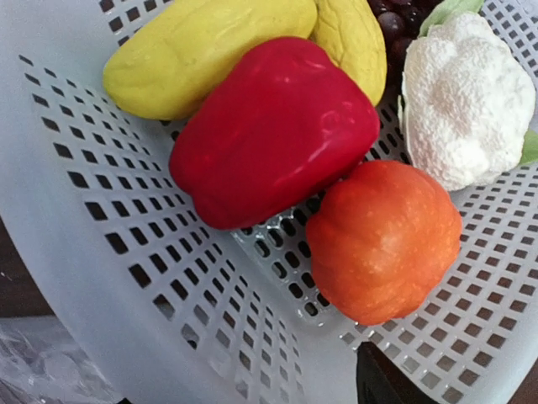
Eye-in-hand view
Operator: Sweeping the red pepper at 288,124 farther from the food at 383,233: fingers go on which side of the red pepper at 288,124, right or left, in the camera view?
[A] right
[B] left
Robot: [A]
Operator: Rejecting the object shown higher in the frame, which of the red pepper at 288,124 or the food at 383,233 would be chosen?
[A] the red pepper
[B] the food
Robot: [B]
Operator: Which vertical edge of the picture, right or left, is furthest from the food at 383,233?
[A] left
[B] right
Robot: [A]
